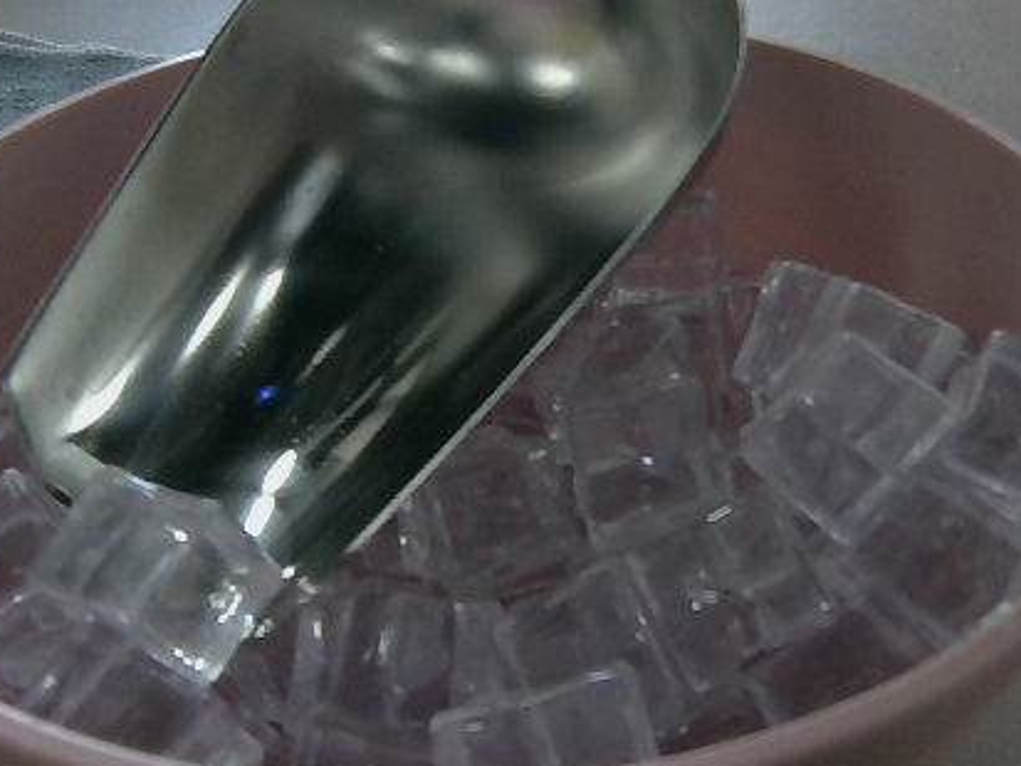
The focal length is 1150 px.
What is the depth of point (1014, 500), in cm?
15.8
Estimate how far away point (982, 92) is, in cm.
45.6
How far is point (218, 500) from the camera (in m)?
0.18
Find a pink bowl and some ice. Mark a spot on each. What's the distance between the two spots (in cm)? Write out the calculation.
Pink bowl: pixel (839, 171), depth ≈ 24.4 cm
Ice: pixel (156, 557), depth ≈ 16.6 cm
Difference in the image plane ≈ 13.5 cm
Depth difference = 24.4 − 16.6 = 7.8 cm
Total distance = √(difference in the image plane² + depth difference²) = √(13.5² + 7.8²) = 15.6 cm
